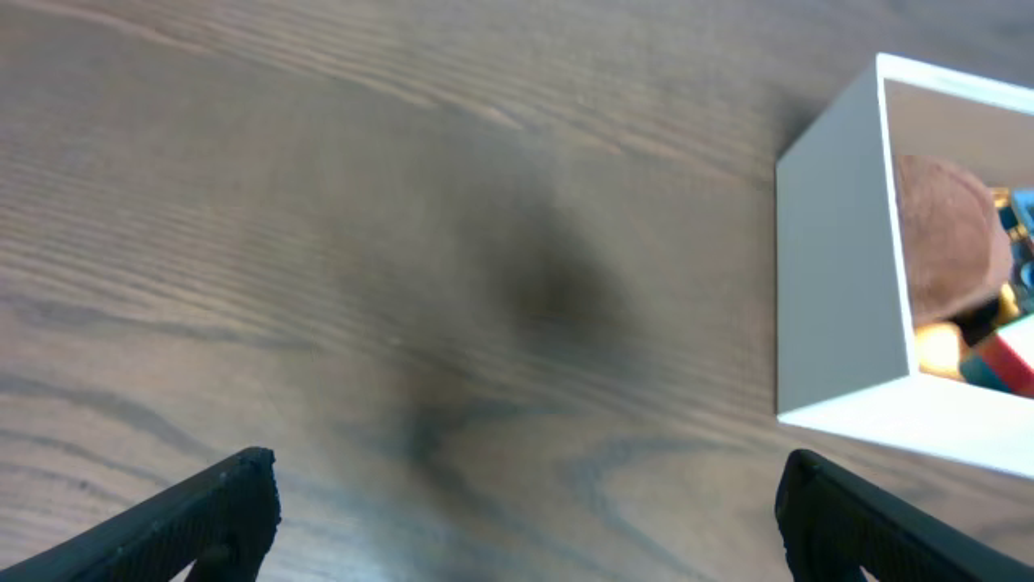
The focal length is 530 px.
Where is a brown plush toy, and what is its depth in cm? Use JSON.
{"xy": [954, 233], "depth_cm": 26.7}
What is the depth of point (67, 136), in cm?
32.0
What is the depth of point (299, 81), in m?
0.357
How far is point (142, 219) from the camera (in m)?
0.305
